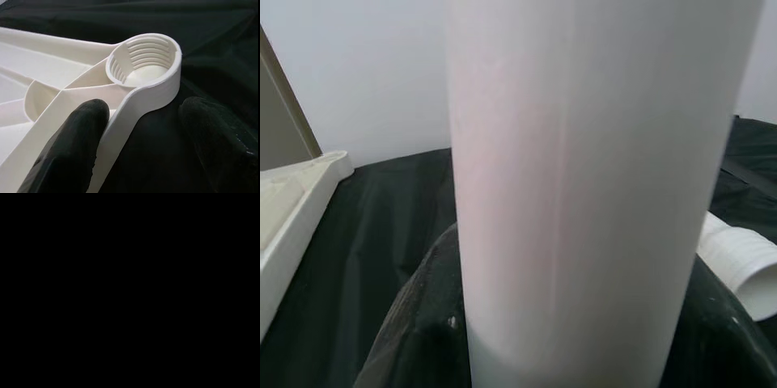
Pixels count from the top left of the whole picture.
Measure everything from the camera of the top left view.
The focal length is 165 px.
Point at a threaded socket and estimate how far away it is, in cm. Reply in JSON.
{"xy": [142, 63], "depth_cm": 14.1}
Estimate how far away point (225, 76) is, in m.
0.108
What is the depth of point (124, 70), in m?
0.135
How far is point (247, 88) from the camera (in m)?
0.098
